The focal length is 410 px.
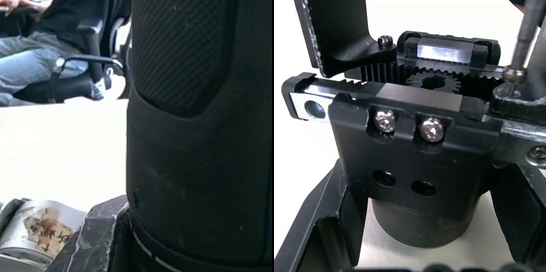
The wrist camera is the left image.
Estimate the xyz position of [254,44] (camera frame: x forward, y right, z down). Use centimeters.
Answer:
(5.3, 1.5, -1.2)

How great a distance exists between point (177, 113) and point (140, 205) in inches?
0.76

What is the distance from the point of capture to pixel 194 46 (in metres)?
0.056

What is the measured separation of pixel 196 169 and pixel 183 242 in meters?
0.014

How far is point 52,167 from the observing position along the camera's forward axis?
495 mm

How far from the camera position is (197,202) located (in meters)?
0.061

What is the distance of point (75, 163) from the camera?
1.648 ft

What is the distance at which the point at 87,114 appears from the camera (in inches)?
25.46

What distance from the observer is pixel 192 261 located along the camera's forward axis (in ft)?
0.217

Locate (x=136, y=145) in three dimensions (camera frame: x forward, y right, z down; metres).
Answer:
(0.068, 0.000, 0.002)

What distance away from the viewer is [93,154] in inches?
20.65

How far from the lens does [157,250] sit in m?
0.070

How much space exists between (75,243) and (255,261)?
3.1 centimetres

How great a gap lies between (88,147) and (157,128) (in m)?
0.483

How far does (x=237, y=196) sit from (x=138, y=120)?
1.9cm

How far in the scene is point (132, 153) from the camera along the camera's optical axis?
0.069 metres

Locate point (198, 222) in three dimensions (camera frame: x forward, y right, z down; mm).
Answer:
(63, 10, 13)
